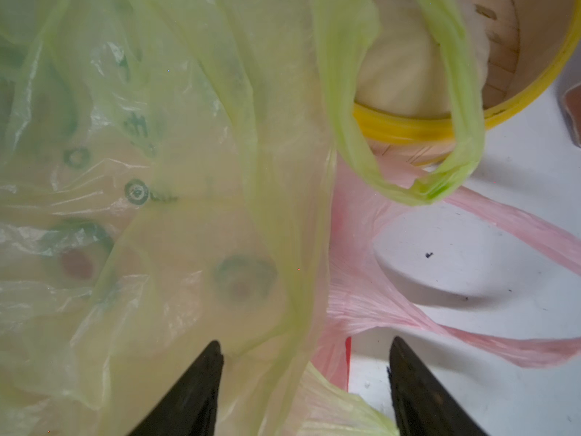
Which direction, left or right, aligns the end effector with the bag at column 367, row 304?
Right.
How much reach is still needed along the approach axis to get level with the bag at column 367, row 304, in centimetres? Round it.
5 cm.
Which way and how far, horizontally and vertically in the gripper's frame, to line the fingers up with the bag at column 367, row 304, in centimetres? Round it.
4 cm to the right, 3 cm down.
